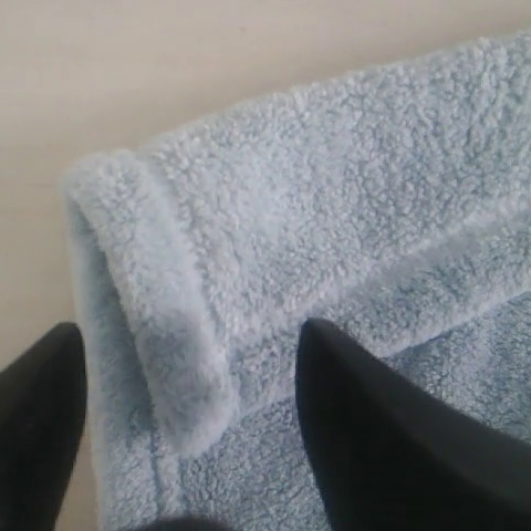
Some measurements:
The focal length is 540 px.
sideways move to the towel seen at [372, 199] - right 0.05 m
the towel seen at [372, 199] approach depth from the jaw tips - 0.04 m
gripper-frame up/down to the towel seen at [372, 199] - up 0.03 m
